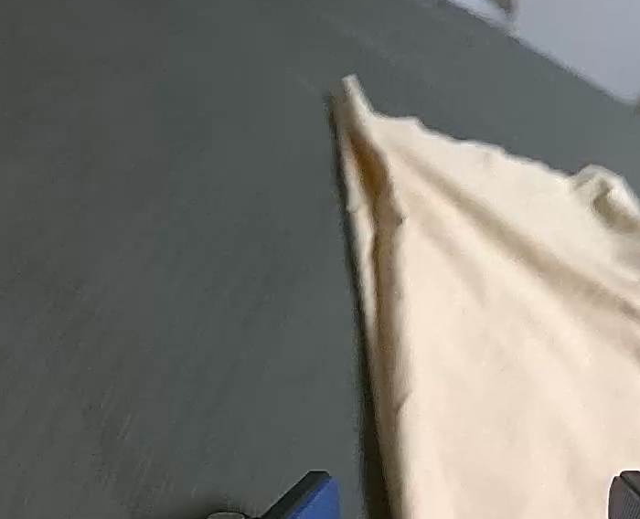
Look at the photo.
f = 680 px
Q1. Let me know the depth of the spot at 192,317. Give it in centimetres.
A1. About 21.2 cm

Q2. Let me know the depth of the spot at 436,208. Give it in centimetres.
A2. About 30.2 cm

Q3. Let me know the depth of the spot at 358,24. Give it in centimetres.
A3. About 42.5 cm

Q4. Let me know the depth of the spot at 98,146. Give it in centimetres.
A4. About 25.1 cm

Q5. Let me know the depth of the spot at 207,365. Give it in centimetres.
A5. About 20.1 cm

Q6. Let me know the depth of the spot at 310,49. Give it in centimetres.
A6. About 37.1 cm

